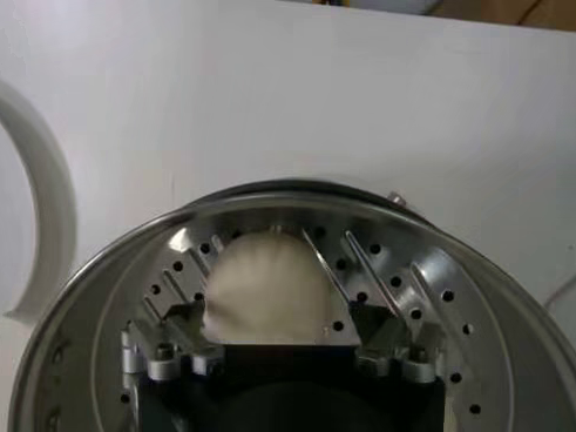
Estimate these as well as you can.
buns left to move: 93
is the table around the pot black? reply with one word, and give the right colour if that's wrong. white
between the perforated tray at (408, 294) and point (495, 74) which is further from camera point (495, 74)
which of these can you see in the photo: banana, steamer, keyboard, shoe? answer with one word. steamer
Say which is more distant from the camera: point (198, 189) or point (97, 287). point (198, 189)
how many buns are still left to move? 93 buns
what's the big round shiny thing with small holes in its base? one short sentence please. it's a metal steamer basket.
